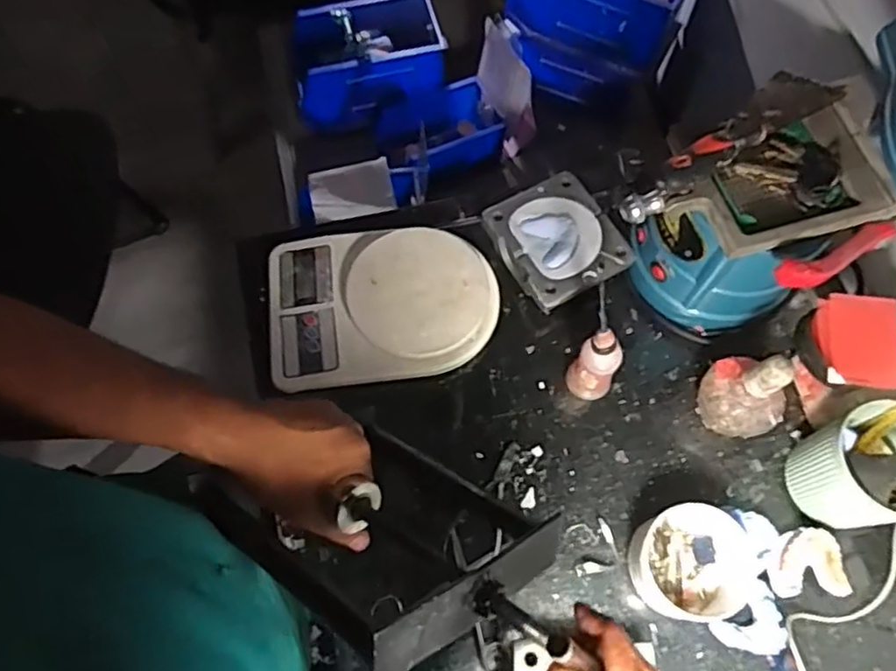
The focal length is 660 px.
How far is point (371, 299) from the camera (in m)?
0.655
